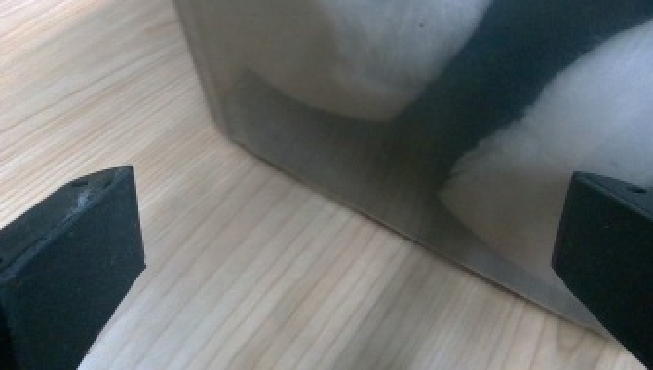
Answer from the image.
Estimate the distance that separates the plush near column 363, row 14 and the surface at column 100, row 143.
Options: 9.2 cm | 13.4 cm
13.4 cm
If you measured straight from the surface at column 646, row 24 to the surface at column 236, row 275 with a ruler, what would you get?
Options: 20.8 cm | 33.9 cm | 12.8 cm
12.8 cm
Check whether the distance from the camera to the surface at column 646, row 24 exceeds 4.1 cm.
Options: No | Yes
Yes
